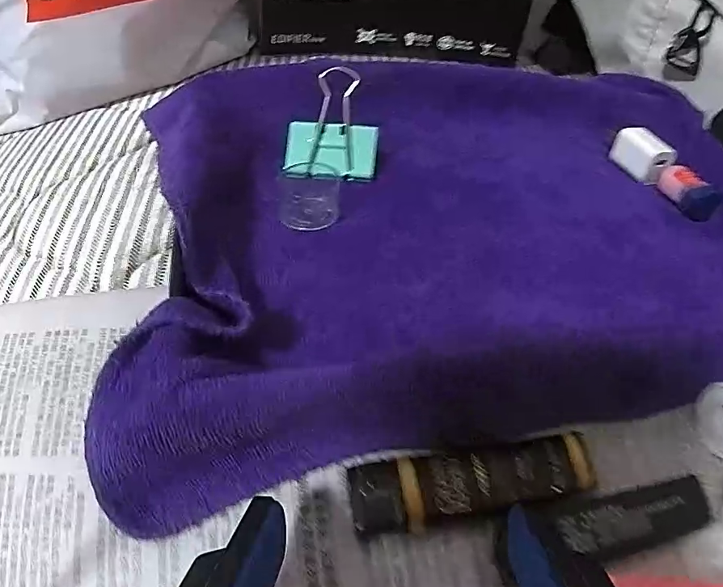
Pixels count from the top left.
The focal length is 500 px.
Seen from the camera, the spot at (300, 145) lies further off than the spot at (332, 269) by about 36 millimeters.
The spot at (48, 579) appears at a camera distance of 108 millimeters.
As for the spot at (355, 156) and the spot at (198, 527), the farther away is the spot at (355, 156).
